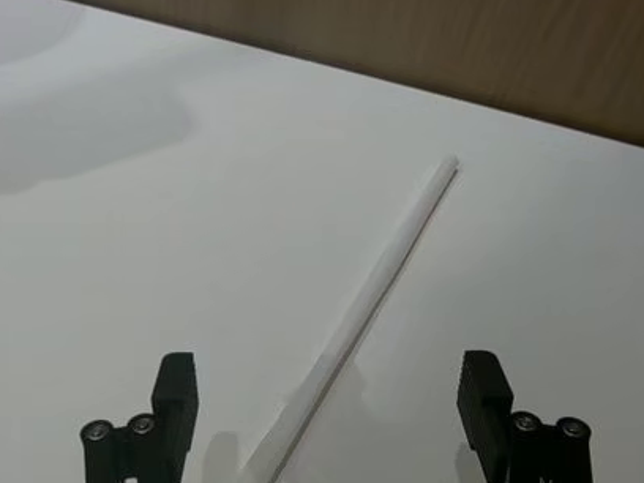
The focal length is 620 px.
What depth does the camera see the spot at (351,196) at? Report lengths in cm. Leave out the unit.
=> 29.0
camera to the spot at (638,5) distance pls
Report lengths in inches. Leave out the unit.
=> 12.0
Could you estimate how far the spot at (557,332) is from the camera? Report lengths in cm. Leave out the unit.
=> 24.8
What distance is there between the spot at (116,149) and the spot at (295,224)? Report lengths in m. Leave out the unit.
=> 0.096
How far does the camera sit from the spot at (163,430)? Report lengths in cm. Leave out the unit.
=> 14.8
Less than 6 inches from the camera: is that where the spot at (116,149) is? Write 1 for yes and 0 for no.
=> 0
